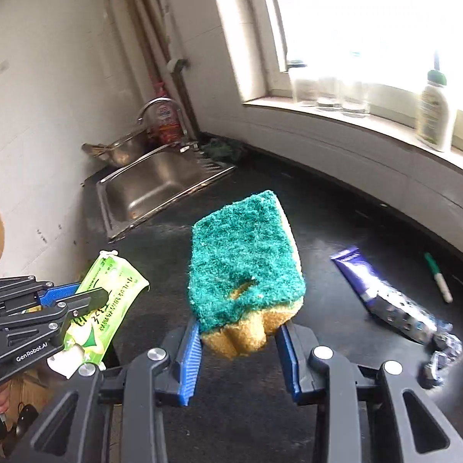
Operator: Which side of the blue tube, left or right in the camera view, faces away from the green-and-yellow sponge?
Robot: Right
Operator: Suppose the blue tube and the green-and-yellow sponge swapped positions. From the camera's view, which side of the blue tube would the green-and-yellow sponge sit on, right or left?
Robot: Right
Operator: If a background remover erased everything farther away than the nearer of the green-and-yellow sponge and the blue tube, would the green-and-yellow sponge be erased?
Robot: No
Operator: Would the lens need a longer focus distance for the blue tube than for the green-and-yellow sponge?
Robot: Yes
